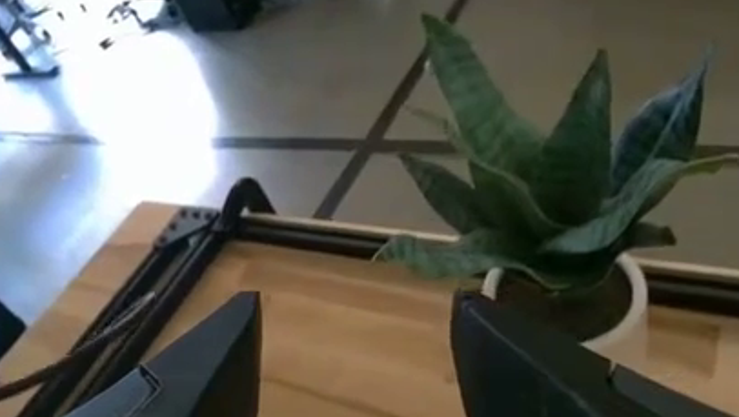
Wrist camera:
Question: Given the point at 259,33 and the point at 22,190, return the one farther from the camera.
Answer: Probably the point at 259,33.

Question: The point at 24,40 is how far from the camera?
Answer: 4.66 m.

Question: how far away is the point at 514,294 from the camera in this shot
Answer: Around 0.40 m.

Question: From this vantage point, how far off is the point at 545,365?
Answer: Maybe 0.08 m.

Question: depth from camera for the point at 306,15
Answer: Depth: 3.53 m.

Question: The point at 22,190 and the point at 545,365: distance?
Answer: They're about 3.55 m apart.

